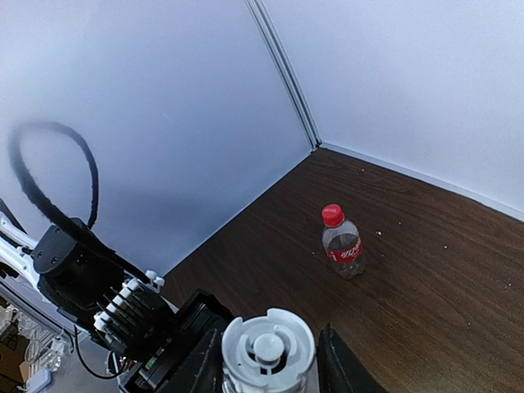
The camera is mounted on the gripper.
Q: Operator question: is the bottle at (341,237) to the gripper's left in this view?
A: no
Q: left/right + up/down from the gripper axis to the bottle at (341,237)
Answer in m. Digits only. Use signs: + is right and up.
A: (0.113, -0.140)
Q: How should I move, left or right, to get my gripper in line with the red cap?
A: right
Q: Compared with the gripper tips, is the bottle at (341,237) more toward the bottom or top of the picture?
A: top
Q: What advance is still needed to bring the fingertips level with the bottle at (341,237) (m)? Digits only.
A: 0.292
